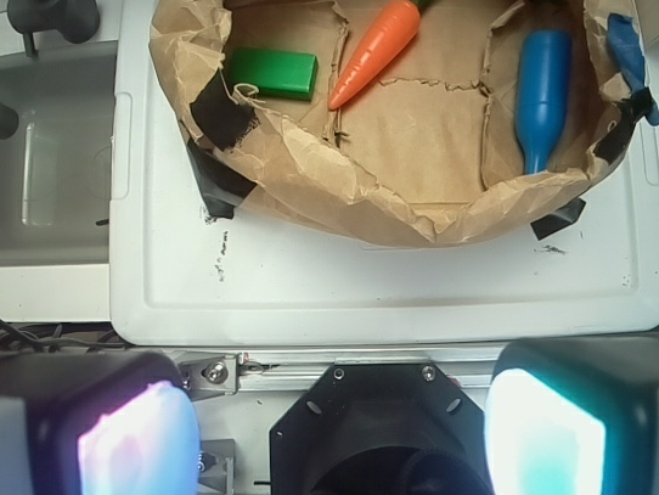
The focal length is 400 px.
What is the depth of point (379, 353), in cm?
27.4
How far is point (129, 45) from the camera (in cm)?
30.2
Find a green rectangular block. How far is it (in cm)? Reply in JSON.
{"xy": [283, 74], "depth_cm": 28.8}
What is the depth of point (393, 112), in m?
0.29
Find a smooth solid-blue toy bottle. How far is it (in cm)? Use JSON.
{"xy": [546, 54], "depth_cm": 26.3}
